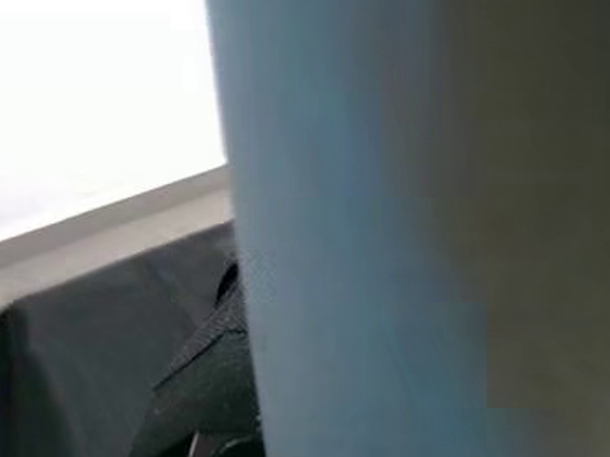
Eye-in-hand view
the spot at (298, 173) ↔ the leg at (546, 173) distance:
0.020 m.
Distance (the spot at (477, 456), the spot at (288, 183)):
0.028 m.
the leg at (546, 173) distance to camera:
0.046 m.
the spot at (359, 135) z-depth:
0.050 m.
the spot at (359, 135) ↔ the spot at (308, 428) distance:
0.030 m.
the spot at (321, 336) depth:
0.059 m.
